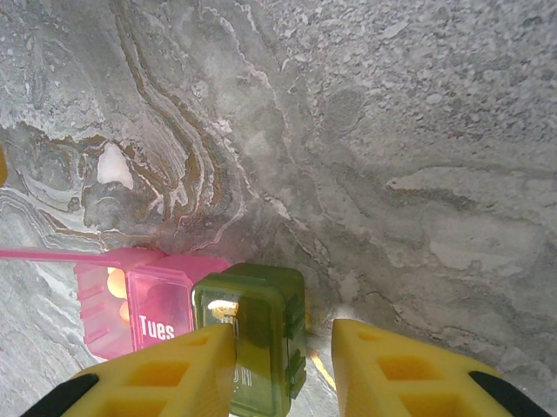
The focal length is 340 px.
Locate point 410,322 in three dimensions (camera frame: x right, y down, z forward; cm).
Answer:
(3.7, 3.3, 9.6)

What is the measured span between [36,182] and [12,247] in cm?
4.6

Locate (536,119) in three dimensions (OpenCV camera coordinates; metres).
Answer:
(0.059, -0.020, 0.077)

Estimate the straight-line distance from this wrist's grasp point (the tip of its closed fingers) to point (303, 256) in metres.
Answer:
0.026

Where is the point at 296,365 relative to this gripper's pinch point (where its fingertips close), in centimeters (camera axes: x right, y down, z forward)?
(0.4, 1.0, 0.4)

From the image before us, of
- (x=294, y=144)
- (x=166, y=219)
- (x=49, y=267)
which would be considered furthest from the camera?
(x=49, y=267)

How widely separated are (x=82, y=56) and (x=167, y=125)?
0.174 feet

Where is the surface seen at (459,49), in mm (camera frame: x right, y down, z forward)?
(43, -38, 81)

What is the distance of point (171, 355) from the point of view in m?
0.072

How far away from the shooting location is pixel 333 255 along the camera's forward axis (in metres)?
0.104

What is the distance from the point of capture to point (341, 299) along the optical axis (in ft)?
0.343

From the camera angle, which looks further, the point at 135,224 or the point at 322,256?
the point at 135,224

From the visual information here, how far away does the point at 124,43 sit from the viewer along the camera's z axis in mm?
127

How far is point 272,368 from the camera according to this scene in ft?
0.295

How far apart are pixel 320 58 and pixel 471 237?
0.063 m

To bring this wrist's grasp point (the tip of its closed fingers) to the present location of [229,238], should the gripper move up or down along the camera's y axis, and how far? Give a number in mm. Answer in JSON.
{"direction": "up", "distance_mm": 25}

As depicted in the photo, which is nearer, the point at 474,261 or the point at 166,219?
the point at 474,261

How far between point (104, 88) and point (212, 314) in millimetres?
102

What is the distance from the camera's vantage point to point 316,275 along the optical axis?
107 mm

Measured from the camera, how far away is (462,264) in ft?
0.289

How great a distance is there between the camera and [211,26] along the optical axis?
10.9 cm

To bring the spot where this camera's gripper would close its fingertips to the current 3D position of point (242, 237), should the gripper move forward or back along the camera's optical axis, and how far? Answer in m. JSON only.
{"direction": "forward", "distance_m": 0.024}

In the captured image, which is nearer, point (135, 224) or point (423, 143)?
point (423, 143)

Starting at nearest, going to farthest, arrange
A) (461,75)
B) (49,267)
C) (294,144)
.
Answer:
(461,75), (294,144), (49,267)

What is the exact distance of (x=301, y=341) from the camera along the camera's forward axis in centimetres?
10.0

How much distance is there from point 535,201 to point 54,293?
0.205 m
